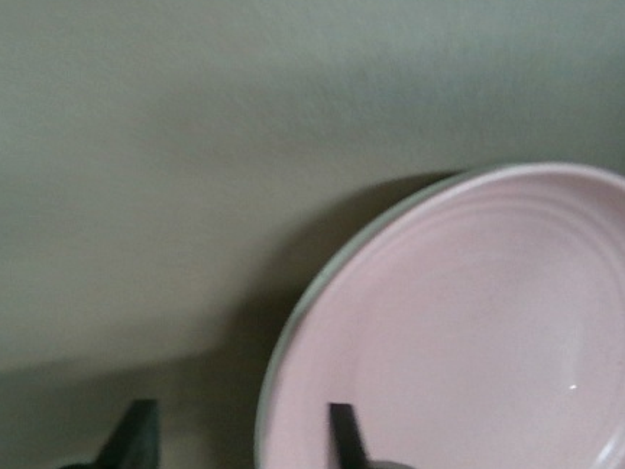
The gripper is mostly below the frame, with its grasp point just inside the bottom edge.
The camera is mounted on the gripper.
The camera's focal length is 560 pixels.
**Question:** Can you tell me how I should move the hand, sideways, vertically and forward or back, to get to the pink plate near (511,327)? [inches] Round it.
**Answer:** Right by 4 inches, up by 1 inch and forward by 3 inches.

